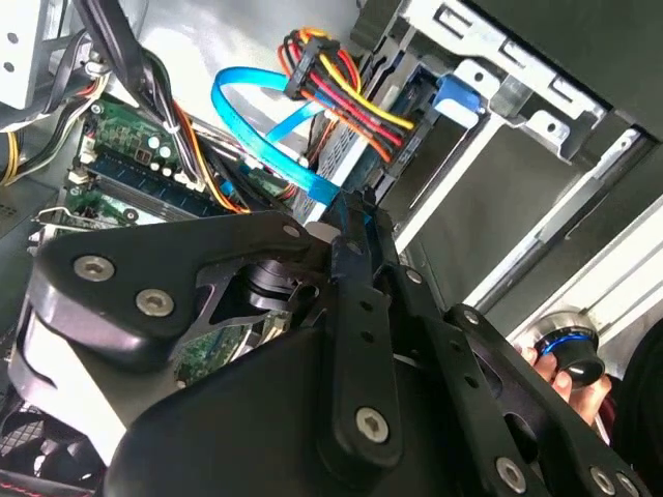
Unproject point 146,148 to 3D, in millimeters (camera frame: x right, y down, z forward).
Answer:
(-133, -71, 298)

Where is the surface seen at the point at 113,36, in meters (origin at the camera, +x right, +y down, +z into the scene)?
(-0.089, -0.086, 0.167)

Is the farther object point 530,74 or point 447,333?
point 530,74

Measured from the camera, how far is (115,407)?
0.201 ft

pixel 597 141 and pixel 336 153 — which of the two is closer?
pixel 597 141

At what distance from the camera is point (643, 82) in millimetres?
130

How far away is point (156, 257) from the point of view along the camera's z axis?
79 mm

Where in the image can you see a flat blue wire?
[241, 129]

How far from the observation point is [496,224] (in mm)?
225

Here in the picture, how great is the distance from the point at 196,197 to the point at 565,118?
245 mm

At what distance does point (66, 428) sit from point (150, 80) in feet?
0.892

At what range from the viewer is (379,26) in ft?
0.408

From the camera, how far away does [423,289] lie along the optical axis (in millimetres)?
121

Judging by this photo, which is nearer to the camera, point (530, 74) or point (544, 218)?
point (530, 74)

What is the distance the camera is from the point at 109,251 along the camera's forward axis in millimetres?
74

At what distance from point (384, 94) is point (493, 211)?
111 millimetres

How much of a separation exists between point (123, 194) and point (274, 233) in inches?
9.36

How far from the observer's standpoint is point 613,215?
0.513 ft
